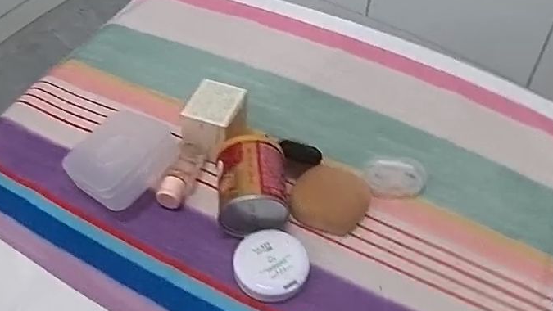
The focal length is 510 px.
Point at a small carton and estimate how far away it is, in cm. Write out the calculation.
Location: (214, 115)
Edge pixels: (195, 146), (236, 86)
Span in the image = √((236 - 195)² + (146 - 86)²) = 73 px
Physical span ≈ 6.4 cm
Depth = focal length · physical span / span in the image = 510 · 6.4 / 73 = 44.7 cm
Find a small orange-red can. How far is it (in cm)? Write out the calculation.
Location: (251, 189)
Edge pixels: (247, 134), (254, 230)
Span in the image = √((254 - 247)² + (230 - 134)²) = 96 px
Physical span ≈ 7.6 cm
Depth = focal length · physical span / span in the image = 510 · 7.6 / 96 = 40.4 cm
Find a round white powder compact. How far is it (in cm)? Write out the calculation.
Location: (269, 259)
Edge pixels: (233, 266), (309, 266)
Span in the image = 309 - 233 = 76 px
Physical span ≈ 5.6 cm
Depth = focal length · physical span / span in the image = 510 · 5.6 / 76 = 37.6 cm
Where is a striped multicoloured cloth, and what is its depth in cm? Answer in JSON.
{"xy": [446, 274], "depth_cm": 38.5}
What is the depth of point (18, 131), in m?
0.48
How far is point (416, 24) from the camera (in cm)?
120.8
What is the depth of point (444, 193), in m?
0.44
